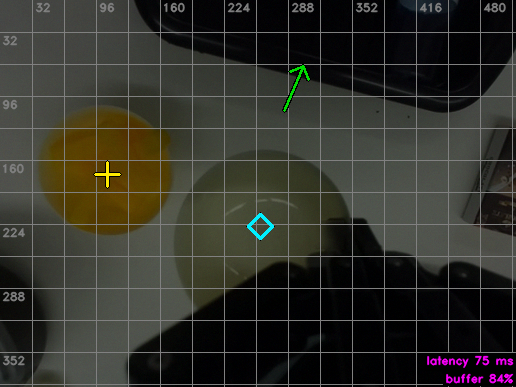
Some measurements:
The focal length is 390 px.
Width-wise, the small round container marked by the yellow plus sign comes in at 3.1 in.
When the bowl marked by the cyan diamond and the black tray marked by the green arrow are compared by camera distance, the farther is the black tray.
